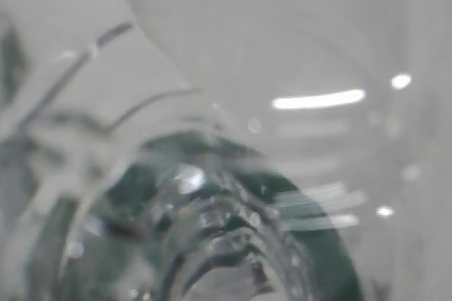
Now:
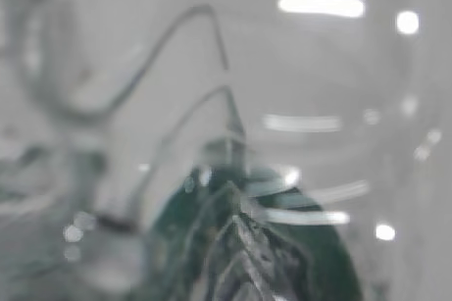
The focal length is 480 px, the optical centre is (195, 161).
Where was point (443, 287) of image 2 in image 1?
out of view
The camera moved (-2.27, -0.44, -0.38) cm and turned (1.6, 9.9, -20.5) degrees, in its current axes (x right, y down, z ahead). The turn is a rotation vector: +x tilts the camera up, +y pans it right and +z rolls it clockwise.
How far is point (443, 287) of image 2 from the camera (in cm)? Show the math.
Same point in image 1: out of view, so can't triangulate
Estimated depth ≈ 28.2 cm
